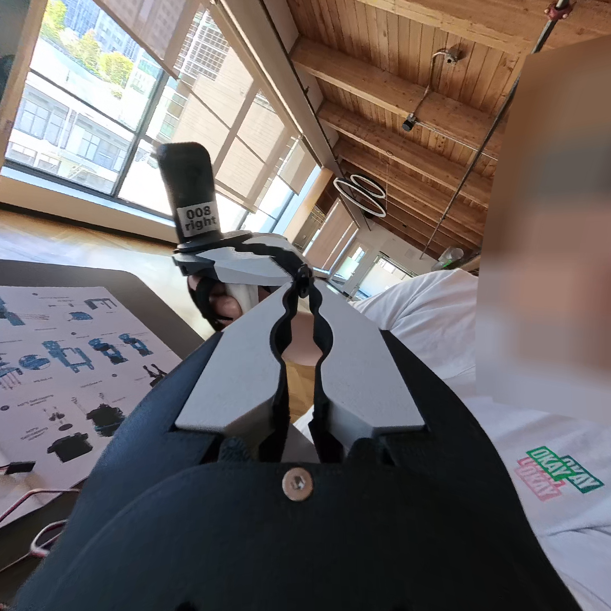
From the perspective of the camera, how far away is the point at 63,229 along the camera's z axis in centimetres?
260.1

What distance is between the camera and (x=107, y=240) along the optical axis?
294.7 cm

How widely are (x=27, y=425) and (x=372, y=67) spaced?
440.5cm

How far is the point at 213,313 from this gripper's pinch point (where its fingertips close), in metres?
0.118

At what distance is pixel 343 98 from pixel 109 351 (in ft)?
17.456

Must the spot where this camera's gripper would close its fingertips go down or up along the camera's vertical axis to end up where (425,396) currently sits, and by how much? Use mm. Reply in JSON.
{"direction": "down", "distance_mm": 40}

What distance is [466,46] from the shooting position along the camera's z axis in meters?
2.296

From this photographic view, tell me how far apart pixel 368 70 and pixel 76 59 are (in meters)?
3.087

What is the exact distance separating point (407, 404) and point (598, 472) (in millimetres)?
334

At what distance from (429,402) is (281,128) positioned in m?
5.467

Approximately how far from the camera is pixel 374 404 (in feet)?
0.227

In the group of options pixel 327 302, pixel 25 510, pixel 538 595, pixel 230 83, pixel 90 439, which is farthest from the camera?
pixel 230 83

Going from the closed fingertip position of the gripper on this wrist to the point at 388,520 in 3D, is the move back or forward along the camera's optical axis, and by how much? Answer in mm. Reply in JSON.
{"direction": "back", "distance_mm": 108}

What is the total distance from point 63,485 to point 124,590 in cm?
25.5

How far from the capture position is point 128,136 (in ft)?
9.753

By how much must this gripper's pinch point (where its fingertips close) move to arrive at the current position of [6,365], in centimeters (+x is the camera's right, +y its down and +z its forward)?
(-29.6, 7.3, 10.1)

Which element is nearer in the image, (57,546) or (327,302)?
(57,546)

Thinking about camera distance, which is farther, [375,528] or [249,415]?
[249,415]

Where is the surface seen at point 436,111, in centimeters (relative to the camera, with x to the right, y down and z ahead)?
(151.7, -225.6, 297.7)

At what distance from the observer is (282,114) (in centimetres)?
426.1

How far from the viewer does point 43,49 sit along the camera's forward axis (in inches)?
83.76

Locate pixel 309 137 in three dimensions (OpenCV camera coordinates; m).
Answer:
(0.075, -3.153, 4.814)

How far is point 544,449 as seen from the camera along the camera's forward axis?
0.273 meters

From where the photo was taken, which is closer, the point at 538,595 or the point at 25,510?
the point at 538,595

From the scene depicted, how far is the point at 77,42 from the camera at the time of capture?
88.13 inches

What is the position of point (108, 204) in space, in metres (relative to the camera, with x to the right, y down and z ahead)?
(-2.293, -1.175, 2.992)

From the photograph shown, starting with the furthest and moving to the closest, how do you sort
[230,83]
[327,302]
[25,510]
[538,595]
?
[230,83] → [25,510] → [327,302] → [538,595]
